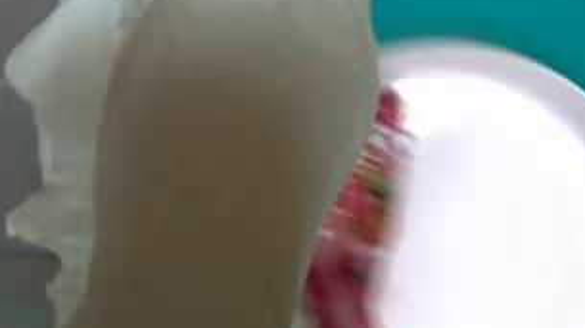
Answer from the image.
the spot at pixel x=582, y=225 distance from viewpoint - 28.4 cm.
the spot at pixel x=449, y=242 → the spot at pixel x=401, y=190 length - 3.1 cm.
distance from camera to the spot at pixel x=436, y=148 - 28.3 cm.
lens-to-spot at pixel x=459, y=6 distance - 28.6 cm.
